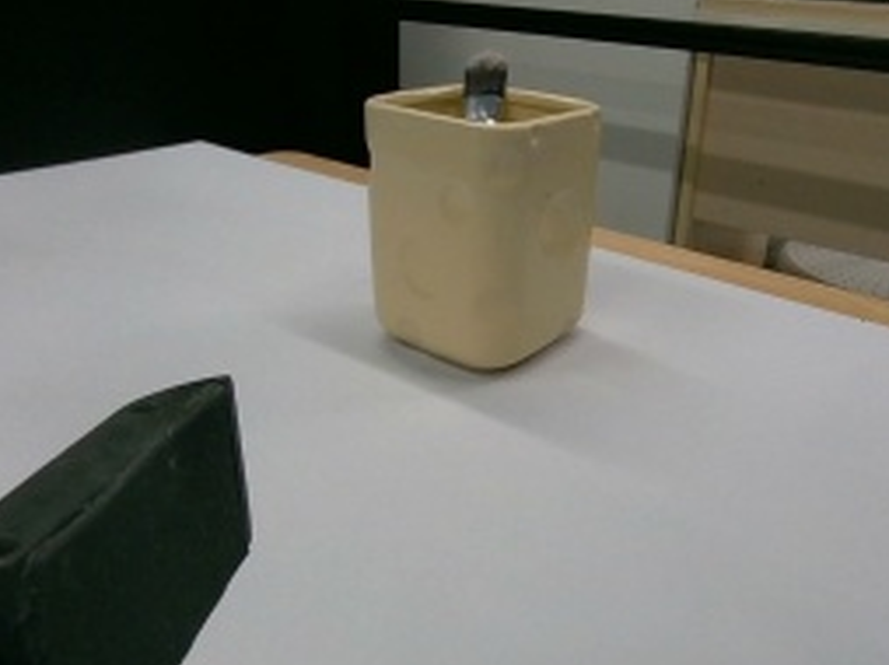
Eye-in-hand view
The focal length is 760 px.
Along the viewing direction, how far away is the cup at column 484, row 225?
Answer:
About 29.7 cm.
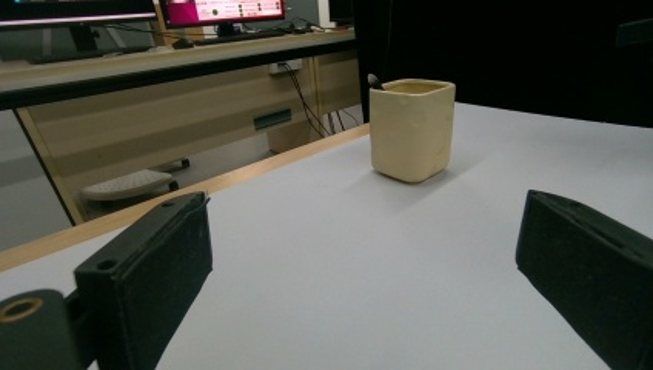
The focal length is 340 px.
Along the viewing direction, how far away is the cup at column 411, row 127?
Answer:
About 36.9 cm.
